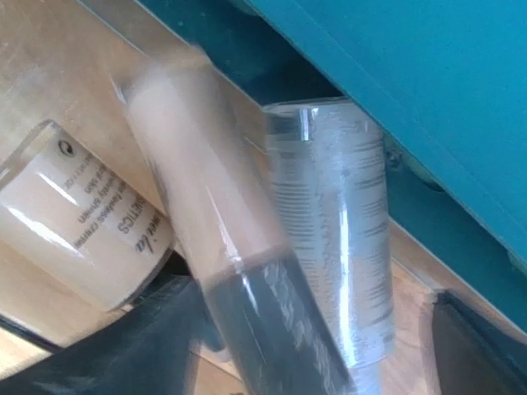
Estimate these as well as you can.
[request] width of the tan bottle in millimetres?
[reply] I'd say 34 mm.
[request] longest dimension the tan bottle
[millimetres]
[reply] Roughly 51 mm.
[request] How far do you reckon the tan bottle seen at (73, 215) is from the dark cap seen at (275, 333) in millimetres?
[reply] About 66 mm, straight-line.
